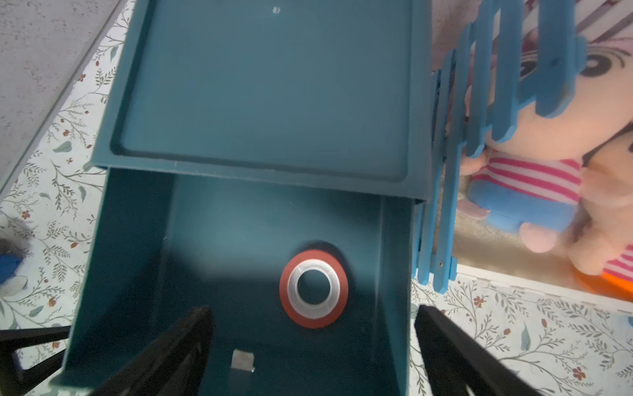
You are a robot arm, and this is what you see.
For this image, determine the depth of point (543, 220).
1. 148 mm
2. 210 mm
2. 210 mm
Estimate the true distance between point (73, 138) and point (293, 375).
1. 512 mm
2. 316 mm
1. 512 mm
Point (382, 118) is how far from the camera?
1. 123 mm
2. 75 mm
1. 123 mm
